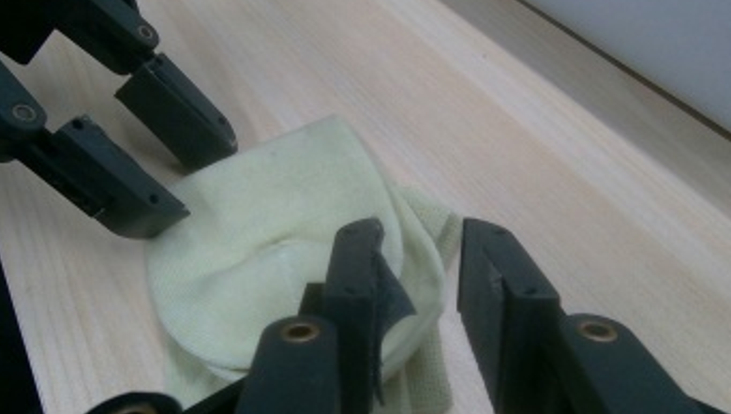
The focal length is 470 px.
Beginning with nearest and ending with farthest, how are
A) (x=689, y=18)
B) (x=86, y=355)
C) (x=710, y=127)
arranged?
(x=86, y=355) < (x=689, y=18) < (x=710, y=127)

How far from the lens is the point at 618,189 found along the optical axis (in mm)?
171

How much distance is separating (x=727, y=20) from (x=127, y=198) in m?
0.201

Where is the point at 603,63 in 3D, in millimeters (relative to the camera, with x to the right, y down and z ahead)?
(107, -65, 209)

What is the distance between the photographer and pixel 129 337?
14.6 cm

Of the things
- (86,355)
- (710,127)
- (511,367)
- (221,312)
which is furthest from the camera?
(710,127)

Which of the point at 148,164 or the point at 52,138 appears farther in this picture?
the point at 148,164

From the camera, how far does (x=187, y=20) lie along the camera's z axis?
0.235m

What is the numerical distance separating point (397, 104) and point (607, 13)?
0.094 metres

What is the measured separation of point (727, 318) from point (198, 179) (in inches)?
7.09

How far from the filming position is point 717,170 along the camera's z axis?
0.573 feet

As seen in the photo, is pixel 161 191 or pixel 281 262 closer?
pixel 281 262

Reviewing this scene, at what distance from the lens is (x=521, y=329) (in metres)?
0.070

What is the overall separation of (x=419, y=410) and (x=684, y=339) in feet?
0.281

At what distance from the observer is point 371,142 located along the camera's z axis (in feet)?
0.615

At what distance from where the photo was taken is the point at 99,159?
0.128 metres

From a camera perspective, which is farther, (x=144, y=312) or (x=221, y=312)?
(x=144, y=312)

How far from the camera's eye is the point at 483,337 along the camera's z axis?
0.080 meters

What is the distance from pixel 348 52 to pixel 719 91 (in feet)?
0.495

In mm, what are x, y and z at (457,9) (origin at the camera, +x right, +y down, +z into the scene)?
(46, -98, 234)

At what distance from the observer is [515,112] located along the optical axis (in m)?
0.194

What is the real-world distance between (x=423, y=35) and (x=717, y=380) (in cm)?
17.8

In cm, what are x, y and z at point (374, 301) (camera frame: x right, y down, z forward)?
(0.1, 1.5, 7.3)
